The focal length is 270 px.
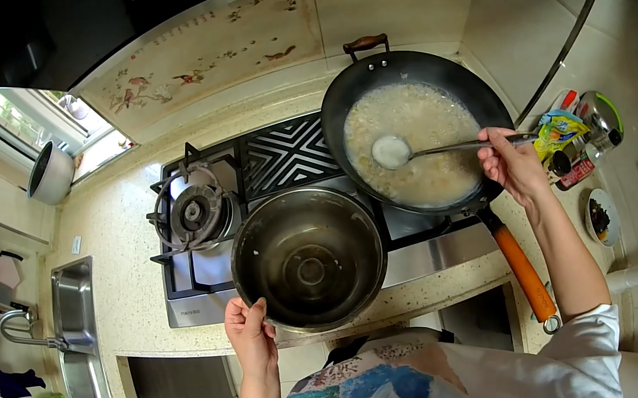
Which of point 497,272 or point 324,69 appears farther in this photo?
point 324,69

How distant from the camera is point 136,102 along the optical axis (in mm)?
523

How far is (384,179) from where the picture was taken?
42.5 centimetres

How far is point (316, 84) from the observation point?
0.65 meters

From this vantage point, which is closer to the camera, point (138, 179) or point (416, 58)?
point (416, 58)

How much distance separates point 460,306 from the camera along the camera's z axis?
3.314 feet

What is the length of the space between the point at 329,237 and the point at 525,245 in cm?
44.5

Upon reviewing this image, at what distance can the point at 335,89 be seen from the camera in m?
0.44

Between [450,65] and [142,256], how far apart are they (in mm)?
853

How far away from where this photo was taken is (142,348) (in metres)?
0.48

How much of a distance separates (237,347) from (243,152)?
45.1 centimetres

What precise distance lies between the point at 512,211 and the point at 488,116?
24.1cm

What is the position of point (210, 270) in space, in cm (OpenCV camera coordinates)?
(-24.4, 15.7, 54.0)

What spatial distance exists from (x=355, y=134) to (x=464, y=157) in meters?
0.20

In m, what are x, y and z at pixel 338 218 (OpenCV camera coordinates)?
(0.036, 0.037, 0.494)

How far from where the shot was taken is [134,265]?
1.885 feet

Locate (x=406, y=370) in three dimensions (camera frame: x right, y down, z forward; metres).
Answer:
(0.101, 0.195, 0.245)

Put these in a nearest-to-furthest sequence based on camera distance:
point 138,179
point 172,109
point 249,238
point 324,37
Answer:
point 249,238, point 324,37, point 172,109, point 138,179

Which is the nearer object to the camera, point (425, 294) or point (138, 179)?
point (425, 294)

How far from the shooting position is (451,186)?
1.338 ft

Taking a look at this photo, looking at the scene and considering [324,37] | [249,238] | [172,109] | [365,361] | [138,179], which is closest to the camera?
[365,361]

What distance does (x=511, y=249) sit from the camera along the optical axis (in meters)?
0.28

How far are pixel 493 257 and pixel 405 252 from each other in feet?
5.15
